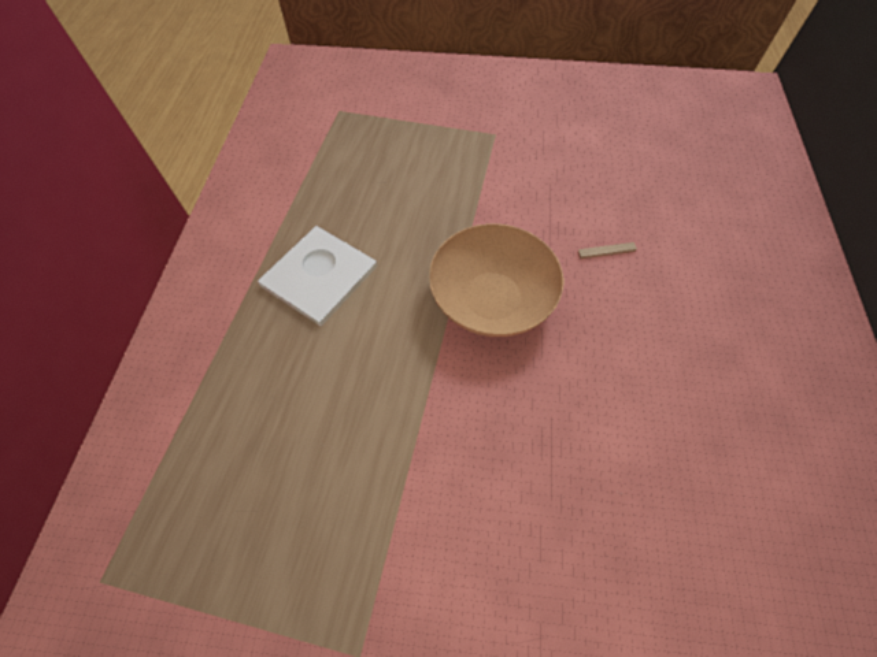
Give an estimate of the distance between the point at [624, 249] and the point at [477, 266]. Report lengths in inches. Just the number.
6.5

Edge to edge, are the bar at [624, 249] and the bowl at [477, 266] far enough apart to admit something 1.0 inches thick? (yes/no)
Yes

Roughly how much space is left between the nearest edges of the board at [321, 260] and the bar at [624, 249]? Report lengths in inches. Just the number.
8.7

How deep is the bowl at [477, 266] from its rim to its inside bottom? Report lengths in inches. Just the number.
1.5

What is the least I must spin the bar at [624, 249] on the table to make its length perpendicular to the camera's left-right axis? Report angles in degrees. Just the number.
82

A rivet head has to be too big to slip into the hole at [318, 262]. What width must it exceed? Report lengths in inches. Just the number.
1.4

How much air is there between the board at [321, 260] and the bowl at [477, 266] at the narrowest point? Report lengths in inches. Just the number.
2.7

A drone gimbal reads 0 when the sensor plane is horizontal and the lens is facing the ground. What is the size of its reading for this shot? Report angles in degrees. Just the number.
29

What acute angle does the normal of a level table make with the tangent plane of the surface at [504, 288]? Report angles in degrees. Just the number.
90

